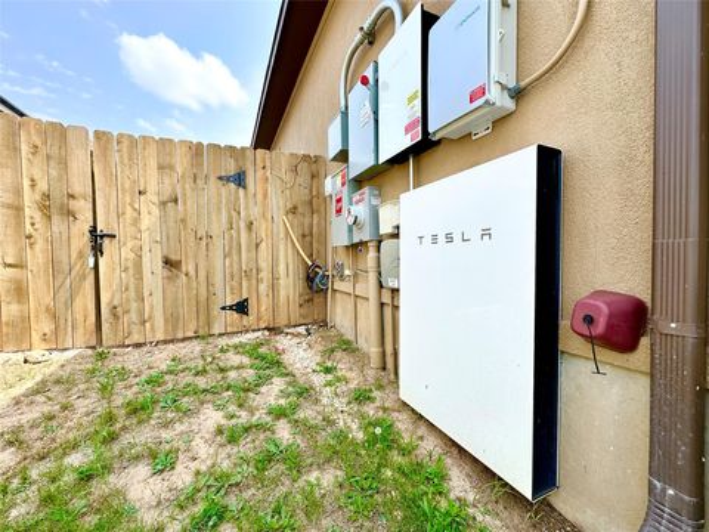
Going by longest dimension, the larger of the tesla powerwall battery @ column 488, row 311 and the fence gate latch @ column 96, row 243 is the tesla powerwall battery.
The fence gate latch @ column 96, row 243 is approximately 0.18 m in width.
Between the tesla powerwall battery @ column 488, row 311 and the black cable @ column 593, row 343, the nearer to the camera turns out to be the black cable.
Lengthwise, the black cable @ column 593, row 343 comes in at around 0.18 m.
